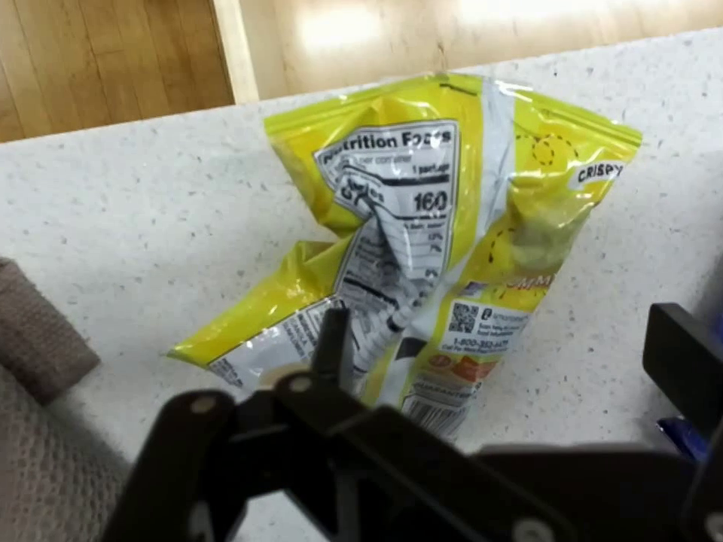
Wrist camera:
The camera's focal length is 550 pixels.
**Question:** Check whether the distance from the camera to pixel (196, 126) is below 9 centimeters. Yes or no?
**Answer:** no

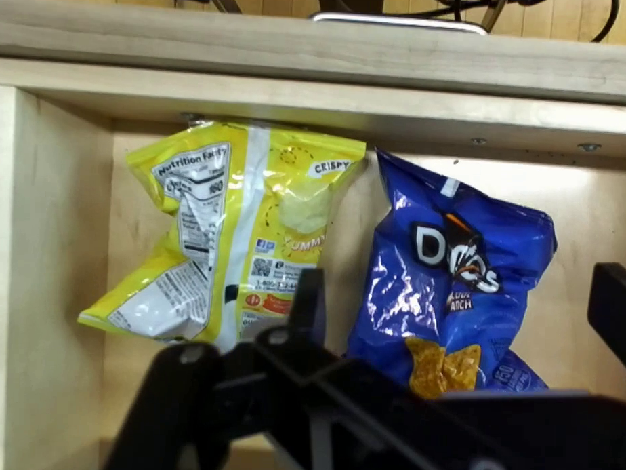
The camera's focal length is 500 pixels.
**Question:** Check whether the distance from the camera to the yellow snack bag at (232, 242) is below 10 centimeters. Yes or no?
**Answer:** no

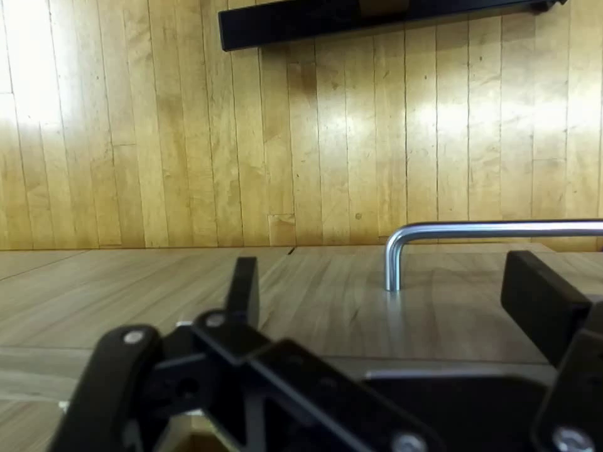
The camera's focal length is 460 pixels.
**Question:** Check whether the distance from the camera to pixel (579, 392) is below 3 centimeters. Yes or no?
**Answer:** no

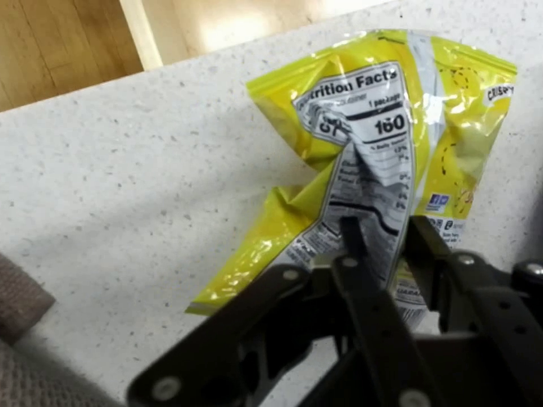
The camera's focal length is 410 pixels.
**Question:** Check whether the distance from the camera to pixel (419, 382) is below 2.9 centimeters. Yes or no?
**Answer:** no

